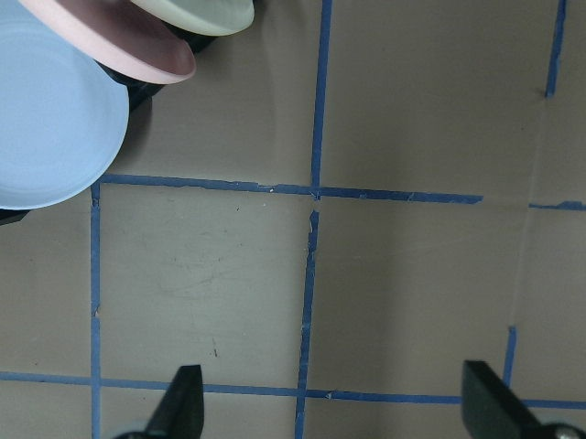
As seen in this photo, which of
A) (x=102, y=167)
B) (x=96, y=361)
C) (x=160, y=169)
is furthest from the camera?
(x=96, y=361)

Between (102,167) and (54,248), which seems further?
(54,248)

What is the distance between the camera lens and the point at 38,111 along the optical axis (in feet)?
1.41

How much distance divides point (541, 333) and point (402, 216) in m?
0.21

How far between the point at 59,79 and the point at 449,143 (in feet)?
1.34

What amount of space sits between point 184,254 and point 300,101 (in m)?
0.21

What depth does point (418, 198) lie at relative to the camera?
0.46m

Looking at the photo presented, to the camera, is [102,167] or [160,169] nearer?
[102,167]

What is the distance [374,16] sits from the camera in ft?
1.43

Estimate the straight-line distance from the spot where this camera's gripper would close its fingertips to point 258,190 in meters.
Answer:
0.32

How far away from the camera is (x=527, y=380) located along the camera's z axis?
49.7cm

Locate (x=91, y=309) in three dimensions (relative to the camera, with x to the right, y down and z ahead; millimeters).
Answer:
(-230, 100, 478)

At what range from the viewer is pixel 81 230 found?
0.47m

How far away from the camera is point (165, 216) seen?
1.523 ft

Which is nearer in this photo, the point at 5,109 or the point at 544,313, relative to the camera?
the point at 5,109

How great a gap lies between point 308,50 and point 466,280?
1.000 ft

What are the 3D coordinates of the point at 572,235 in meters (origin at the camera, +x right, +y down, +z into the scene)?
(0.308, 0.016, 0.471)

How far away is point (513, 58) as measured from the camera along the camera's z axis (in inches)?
17.45

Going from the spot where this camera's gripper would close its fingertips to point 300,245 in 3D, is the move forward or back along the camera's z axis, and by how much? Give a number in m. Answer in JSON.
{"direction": "forward", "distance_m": 0.310}

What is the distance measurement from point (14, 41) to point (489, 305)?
1.883 feet

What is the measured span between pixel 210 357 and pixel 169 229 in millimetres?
155

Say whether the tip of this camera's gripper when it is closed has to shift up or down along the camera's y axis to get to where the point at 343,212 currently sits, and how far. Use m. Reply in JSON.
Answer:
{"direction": "up", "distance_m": 0.067}

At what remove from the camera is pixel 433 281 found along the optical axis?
1.568 ft

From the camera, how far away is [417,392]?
498mm

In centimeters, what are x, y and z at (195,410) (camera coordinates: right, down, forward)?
(-3.3, 6.2, 13.8)

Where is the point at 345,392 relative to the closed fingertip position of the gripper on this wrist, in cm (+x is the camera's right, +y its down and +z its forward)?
(4.6, 14.3, 33.6)

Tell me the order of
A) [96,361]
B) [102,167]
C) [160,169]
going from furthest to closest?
[96,361], [160,169], [102,167]
